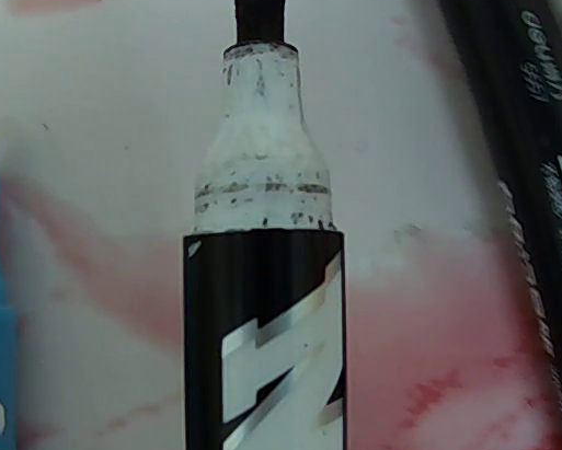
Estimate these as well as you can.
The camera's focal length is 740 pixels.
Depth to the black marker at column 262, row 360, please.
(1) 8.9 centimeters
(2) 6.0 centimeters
(2) 6.0 centimeters
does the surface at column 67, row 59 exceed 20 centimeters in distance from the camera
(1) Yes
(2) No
(2) No
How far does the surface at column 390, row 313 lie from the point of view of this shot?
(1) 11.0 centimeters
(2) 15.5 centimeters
(1) 11.0 centimeters
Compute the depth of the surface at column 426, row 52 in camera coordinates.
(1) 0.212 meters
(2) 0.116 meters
(2) 0.116 meters
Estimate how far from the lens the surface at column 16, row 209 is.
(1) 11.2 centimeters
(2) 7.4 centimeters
(1) 11.2 centimeters
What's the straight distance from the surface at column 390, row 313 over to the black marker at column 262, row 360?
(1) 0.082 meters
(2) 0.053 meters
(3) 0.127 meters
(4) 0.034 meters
(2) 0.053 meters
